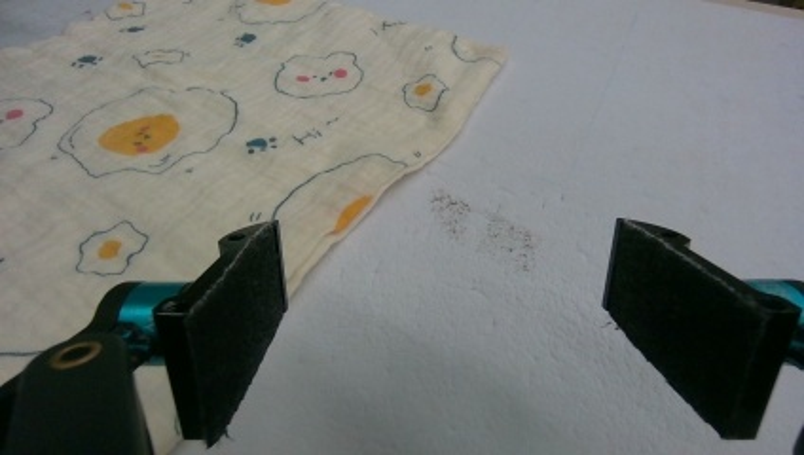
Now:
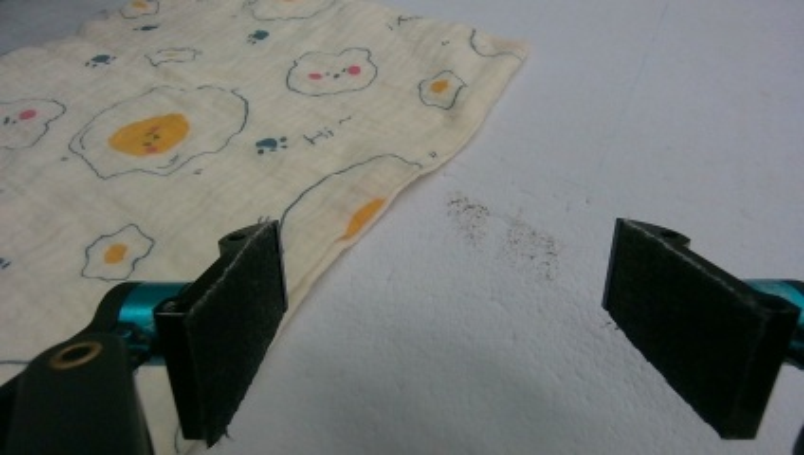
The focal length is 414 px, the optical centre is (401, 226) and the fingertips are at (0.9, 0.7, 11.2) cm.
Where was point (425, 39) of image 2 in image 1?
[409, 44]
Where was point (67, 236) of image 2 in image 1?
[60, 232]
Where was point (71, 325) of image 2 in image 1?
[68, 318]
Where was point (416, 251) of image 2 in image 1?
[401, 245]
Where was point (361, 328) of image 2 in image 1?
[350, 317]
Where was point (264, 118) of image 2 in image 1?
[254, 119]
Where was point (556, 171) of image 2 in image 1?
[533, 170]
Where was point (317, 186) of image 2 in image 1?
[307, 184]
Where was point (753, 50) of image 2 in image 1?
[715, 55]
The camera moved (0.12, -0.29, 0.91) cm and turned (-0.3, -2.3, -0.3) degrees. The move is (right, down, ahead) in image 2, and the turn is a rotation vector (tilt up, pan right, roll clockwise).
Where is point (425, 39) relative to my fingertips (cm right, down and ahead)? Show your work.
Match in image 1: (409, 44)
Lens distortion: small
Corrected for the turn = (409, 44) rotated by (0.3, 2.3, 0.3) degrees = (427, 41)
Parallax in x = 427 - 425 = 2 px, too small to triangulate
Depth by eye: about 26.3 cm
Right of the camera = (x - centre x) * depth / focal length = (425 - 401) * 26.3 / 414 = 1.5 cm
Down from the camera = (y - centre y) * depth / focal length = (39 - 226) * 26.3 / 414 = -11.9 cm
From the fingertips = (right, down, depth) - fingertips = (1.5, -11.9, 26.3) - (0.9, 0.7, 11.2) = (0.6, -12.6, 15.1) cm
Between the fingers? no
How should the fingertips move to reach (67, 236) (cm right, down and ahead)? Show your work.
Match in image 1: (60, 232)
Lens distortion: small
Corrected for the turn = (60, 232) rotated by (0.3, 2.3, 0.3) degrees = (87, 228)
Parallax in x = 87 - 67 = 20 px
Pixels from centre = 87 - 401 = -314 px
Depth = (focal length * move right - pixels from centre * move ahead) / parallax = (414 * 0.12 - (-314) * 0.91) / 20 = (49.68 - (-285.74)) / 20 = 335.42 / 20 = 16.8 cm
Right of the camera = (x - centre x) * depth / focal length = (67 - 401) * 16.8 / 414 = -13.6 cm
Down from the camera = (y - centre y) * depth / focal length = (236 - 226) * 16.8 / 414 = 0.4 cm
From the fingertips = (right, down, depth) - fingertips = (-13.6, 0.4, 16.8) - (0.9, 0.7, 11.2) = (-14.5, -0.3, 5.6) cm
Between the fingers? no
